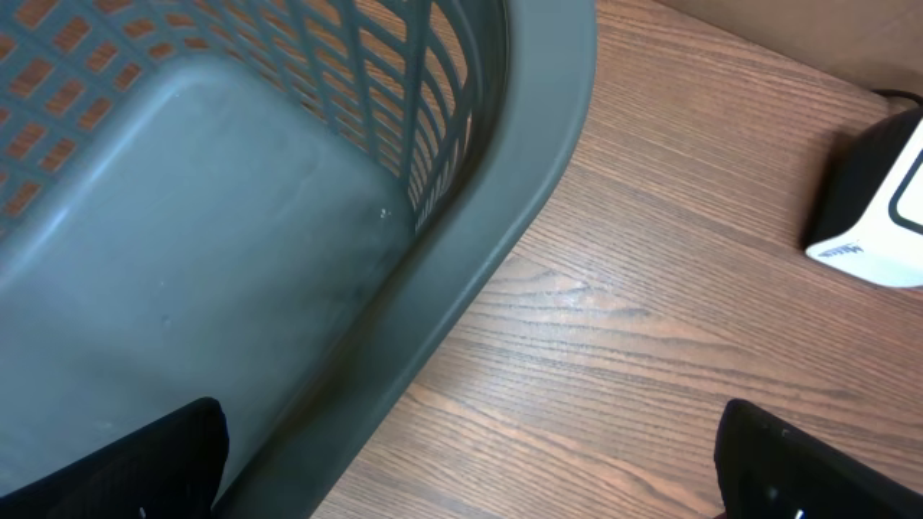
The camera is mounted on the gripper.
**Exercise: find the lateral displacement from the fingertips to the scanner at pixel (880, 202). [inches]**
It's 11.9 inches to the right.

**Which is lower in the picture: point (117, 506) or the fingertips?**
Point (117, 506) is lower in the picture.

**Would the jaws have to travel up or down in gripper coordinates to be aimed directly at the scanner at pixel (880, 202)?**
The gripper should go down.

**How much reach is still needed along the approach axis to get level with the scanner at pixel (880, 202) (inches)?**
Around 9.8 inches to go.

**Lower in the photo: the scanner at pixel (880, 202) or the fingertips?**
The fingertips are lower in the photo.

